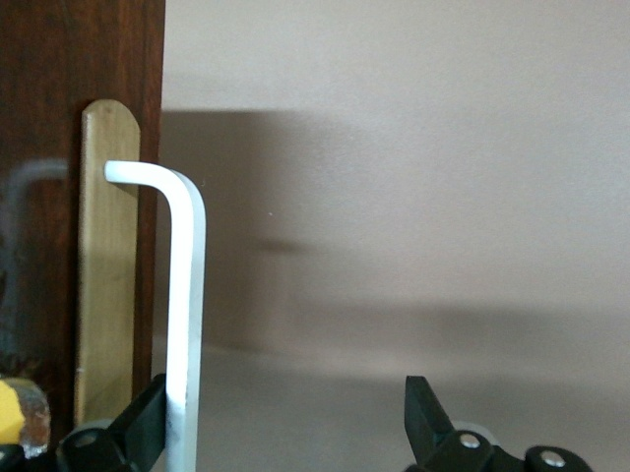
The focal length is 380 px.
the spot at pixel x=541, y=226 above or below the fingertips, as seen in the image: above
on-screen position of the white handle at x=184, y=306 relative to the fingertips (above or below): above
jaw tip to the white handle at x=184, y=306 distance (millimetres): 65
